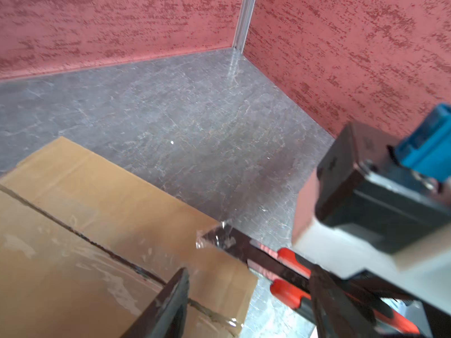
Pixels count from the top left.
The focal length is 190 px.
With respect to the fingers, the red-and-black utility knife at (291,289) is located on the right.
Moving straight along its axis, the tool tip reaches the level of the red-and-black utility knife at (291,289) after 11 millimeters.
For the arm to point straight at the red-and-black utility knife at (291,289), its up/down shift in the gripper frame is 27 millimeters down.
